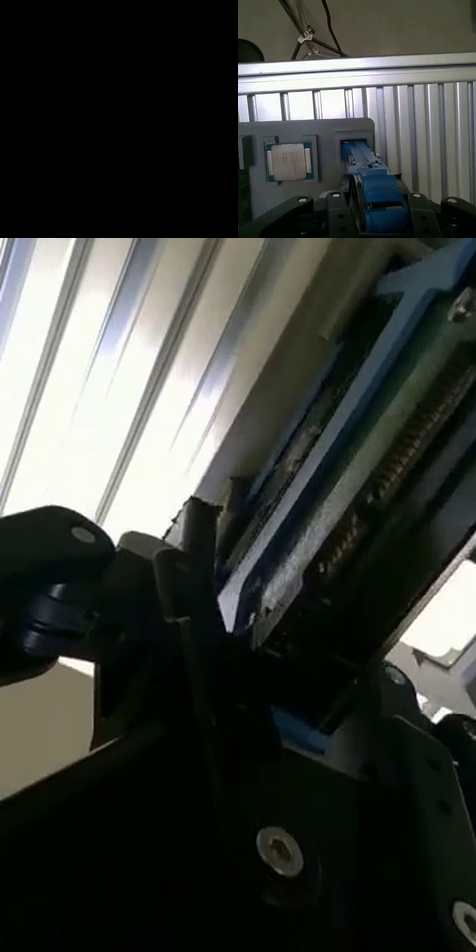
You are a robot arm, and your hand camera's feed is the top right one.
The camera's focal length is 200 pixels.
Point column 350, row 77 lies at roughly 25 cm from the camera.
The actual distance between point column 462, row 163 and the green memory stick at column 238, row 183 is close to 28 cm.
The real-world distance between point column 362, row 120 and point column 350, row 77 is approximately 6 cm.
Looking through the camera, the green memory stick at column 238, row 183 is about 22 cm away.
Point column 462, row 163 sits 26 cm from the camera.
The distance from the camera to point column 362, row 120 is 25 cm.
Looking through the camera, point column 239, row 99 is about 24 cm away.
